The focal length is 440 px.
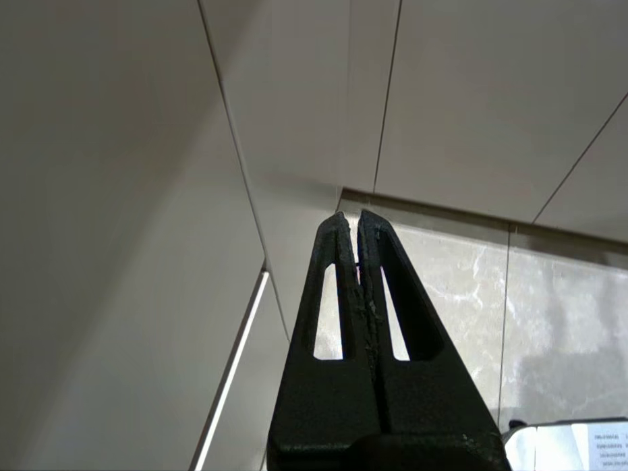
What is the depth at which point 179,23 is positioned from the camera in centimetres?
20.4

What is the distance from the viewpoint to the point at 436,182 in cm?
85.7

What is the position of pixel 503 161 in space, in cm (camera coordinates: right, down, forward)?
(32.8, -12.8, 75.9)

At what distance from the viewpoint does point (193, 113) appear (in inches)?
9.31

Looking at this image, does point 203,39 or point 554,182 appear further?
point 554,182

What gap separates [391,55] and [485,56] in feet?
0.42

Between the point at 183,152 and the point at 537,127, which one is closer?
the point at 183,152

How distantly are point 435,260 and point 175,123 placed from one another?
2.690 feet

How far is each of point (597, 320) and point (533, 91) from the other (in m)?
0.52

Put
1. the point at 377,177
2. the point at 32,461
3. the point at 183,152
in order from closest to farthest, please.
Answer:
the point at 32,461 < the point at 183,152 < the point at 377,177

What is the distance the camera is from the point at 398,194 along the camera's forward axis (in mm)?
923

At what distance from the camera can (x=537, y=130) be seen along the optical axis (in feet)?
2.24

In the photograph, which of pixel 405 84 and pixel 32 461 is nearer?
pixel 32 461

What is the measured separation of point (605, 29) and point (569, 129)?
0.17 m

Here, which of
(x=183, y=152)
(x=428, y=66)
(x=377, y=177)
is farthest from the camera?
(x=377, y=177)

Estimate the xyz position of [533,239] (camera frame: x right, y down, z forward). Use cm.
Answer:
(48.7, 0.9, 96.7)

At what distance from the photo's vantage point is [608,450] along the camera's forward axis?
1.706 ft

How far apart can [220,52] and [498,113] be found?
550mm

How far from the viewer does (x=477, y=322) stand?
89.3 centimetres

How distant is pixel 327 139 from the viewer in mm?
618

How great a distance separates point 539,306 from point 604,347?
0.14m

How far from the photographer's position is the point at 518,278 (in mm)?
929

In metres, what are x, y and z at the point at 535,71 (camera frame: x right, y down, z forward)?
(0.302, -0.224, 0.599)
